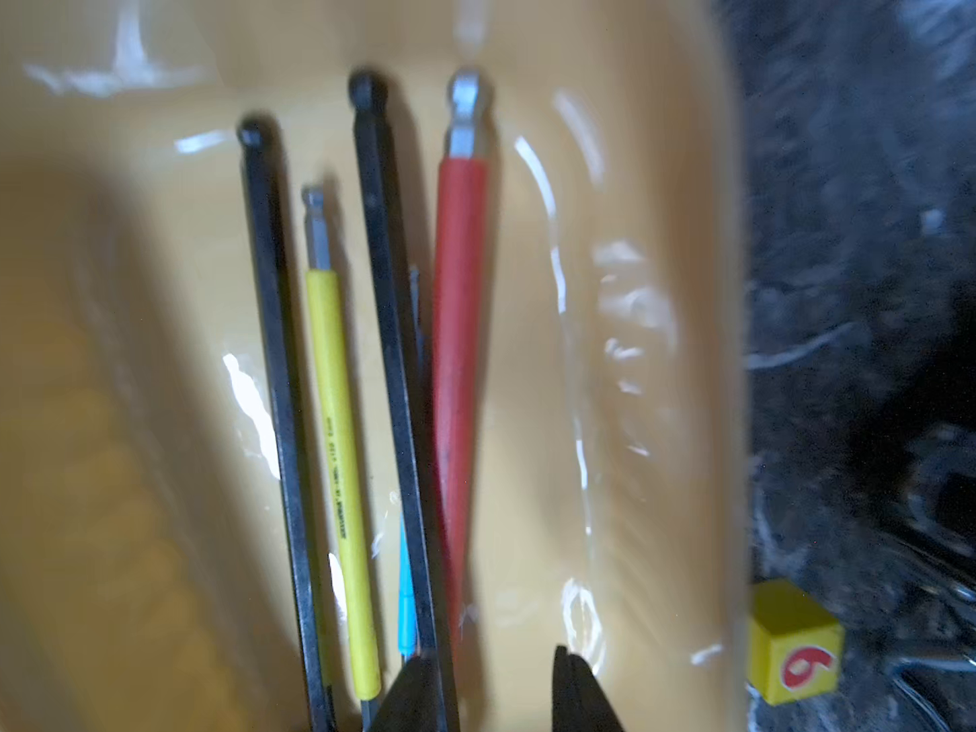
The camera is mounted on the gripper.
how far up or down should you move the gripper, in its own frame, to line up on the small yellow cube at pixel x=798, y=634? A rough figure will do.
5cm down.
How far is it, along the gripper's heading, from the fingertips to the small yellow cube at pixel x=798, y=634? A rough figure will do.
Approximately 5cm.
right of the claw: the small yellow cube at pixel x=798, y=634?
Yes.
